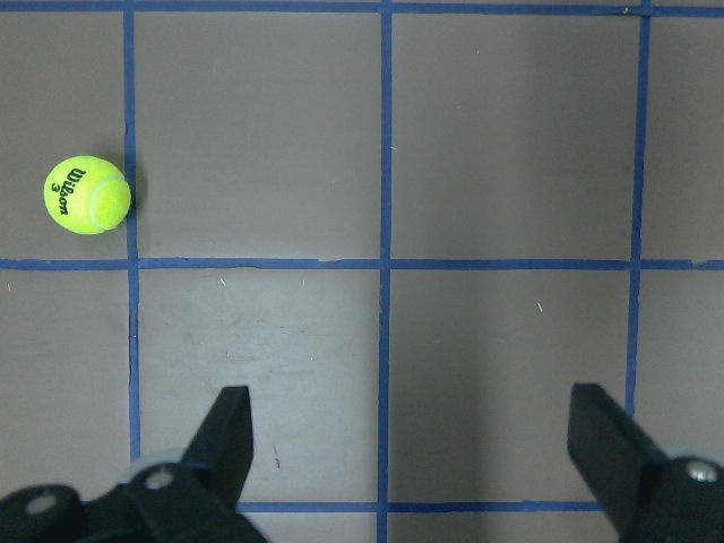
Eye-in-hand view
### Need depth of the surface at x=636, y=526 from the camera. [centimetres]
About 8.0 cm

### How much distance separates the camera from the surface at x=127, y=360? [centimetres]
About 50.5 cm

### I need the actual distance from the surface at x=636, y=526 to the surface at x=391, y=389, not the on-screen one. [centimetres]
About 43.7 cm

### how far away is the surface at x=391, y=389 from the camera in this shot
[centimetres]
About 50.9 cm

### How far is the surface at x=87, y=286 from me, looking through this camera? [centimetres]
About 50.0 cm

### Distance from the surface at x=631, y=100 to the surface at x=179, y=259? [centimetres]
About 45.3 cm

